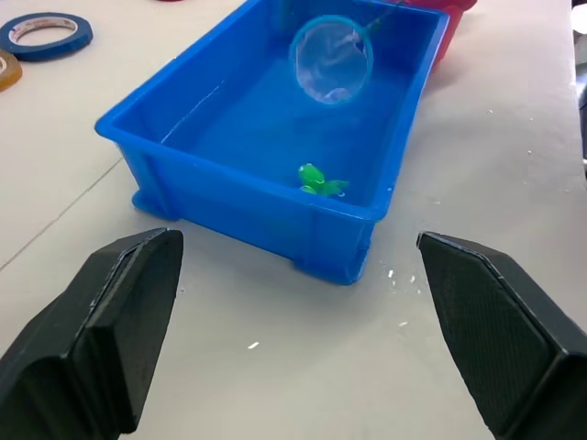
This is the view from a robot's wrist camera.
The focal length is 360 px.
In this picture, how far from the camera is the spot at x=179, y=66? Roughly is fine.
11 in
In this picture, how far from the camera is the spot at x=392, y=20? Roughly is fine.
14 in
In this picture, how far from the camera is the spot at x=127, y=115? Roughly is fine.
9 in
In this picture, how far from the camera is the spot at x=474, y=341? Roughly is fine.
3 in
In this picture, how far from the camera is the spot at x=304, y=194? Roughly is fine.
8 in
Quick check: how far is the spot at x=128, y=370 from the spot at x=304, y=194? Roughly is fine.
5 in
